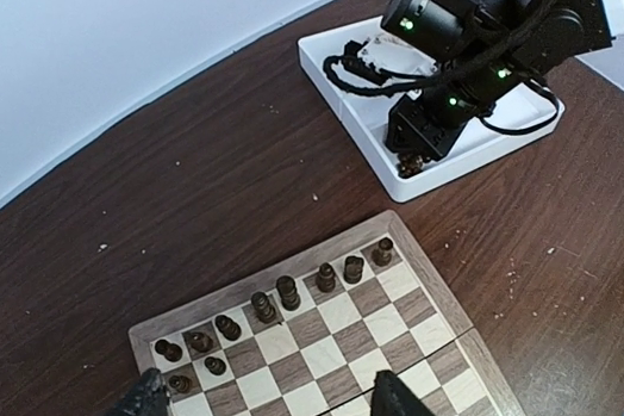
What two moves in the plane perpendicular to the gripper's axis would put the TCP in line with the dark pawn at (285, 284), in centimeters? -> Right: 1.2 cm, down: 11.2 cm
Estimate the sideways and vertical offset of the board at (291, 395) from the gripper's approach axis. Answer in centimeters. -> Right: 1.8 cm, down: 19.9 cm
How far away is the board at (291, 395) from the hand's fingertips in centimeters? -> About 24.4 cm
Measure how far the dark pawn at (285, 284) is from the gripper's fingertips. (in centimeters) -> About 21.6 cm
